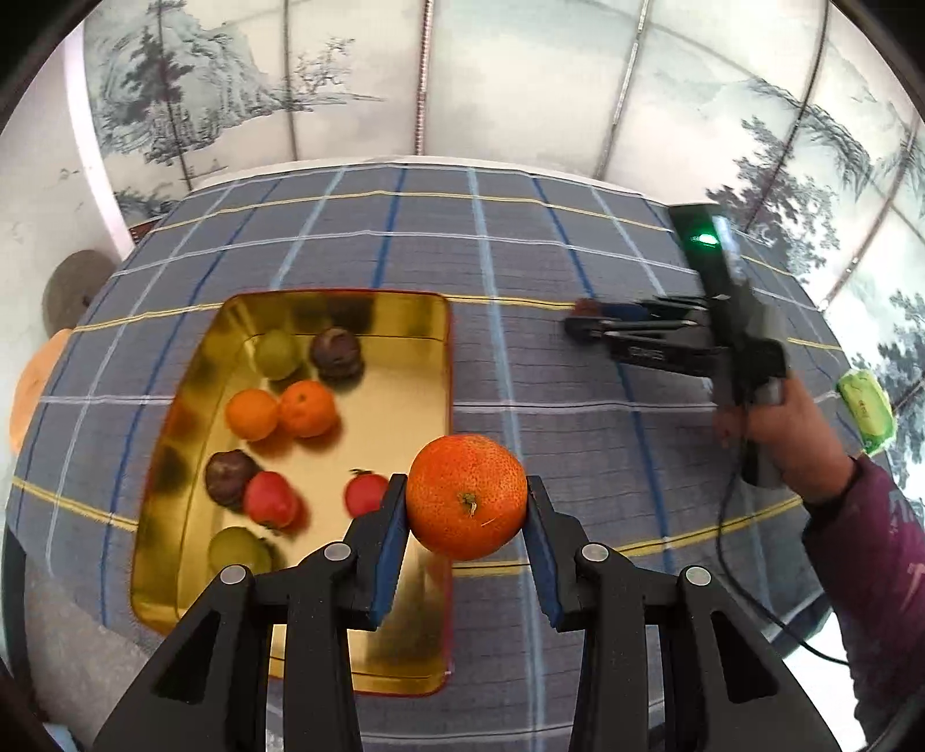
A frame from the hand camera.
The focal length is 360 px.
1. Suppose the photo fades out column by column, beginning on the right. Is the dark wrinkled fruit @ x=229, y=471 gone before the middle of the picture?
no
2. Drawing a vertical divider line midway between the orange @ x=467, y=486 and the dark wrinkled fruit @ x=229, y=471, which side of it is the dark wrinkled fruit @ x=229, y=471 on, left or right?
left
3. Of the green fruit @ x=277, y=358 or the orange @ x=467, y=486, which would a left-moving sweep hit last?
the green fruit
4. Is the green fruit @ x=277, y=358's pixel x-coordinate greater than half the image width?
no
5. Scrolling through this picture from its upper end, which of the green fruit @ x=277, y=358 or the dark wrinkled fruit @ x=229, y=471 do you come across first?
the green fruit
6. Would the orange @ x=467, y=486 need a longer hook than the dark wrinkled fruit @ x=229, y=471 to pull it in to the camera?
no
